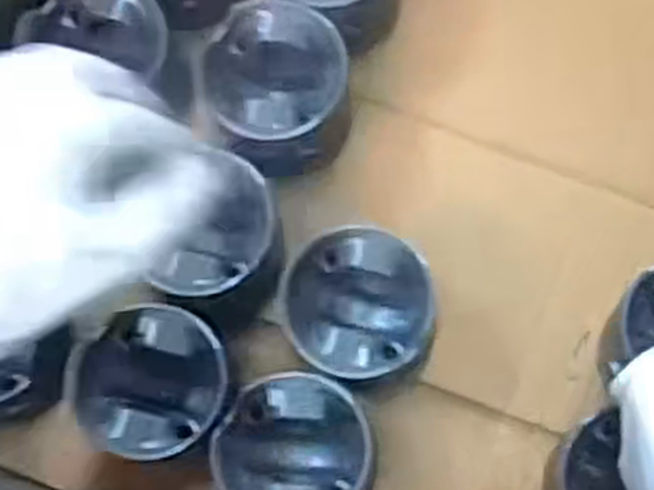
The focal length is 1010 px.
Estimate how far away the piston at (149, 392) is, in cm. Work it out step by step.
Endpoints: (68, 383), (231, 383)
Actual size ≈ 9.7 cm
Apparent size = 231 - 68 = 163 px
Distance = focal length * actual size / apparent size = 1010 * 9.7 / 163 = 60.1 cm
